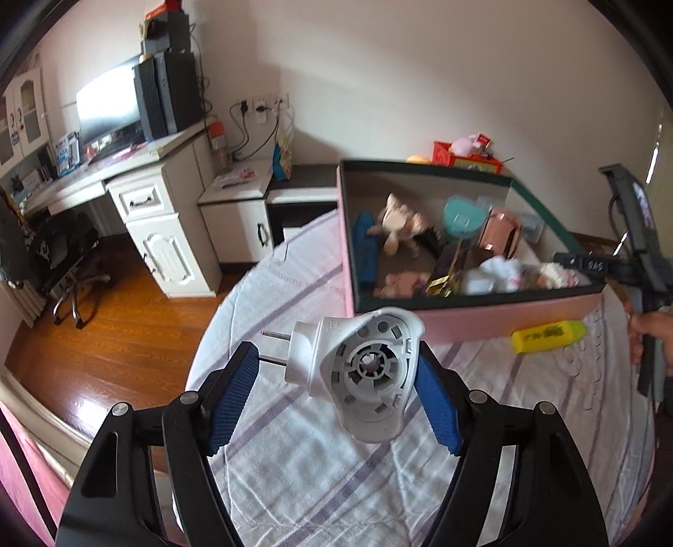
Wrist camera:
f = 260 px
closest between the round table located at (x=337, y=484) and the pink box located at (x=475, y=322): the round table
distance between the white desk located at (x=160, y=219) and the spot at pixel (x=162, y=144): 11.2 inches
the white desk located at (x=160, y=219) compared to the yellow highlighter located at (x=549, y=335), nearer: the yellow highlighter
